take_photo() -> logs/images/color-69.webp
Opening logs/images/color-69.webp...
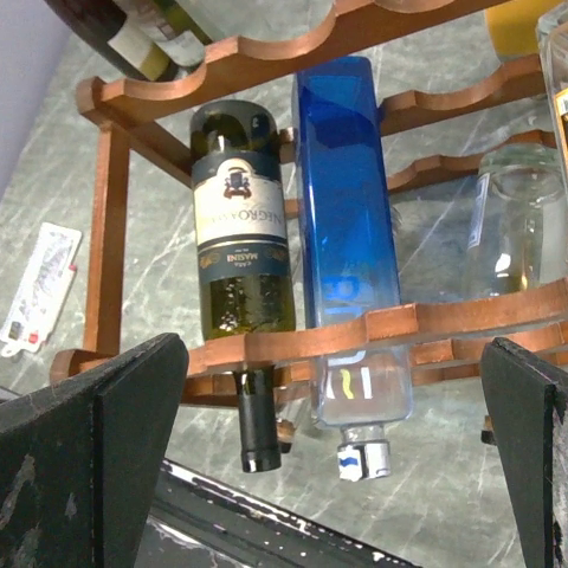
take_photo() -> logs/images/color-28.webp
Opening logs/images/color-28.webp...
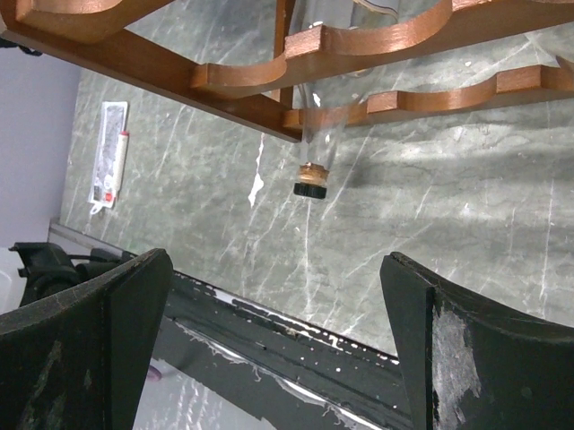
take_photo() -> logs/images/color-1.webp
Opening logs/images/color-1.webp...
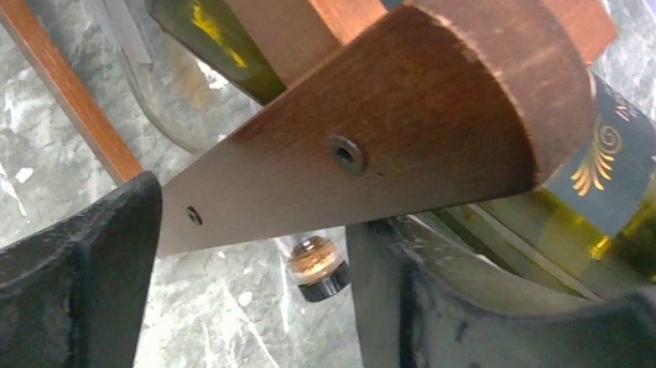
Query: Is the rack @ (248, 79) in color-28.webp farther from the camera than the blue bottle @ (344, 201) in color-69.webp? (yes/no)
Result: No.
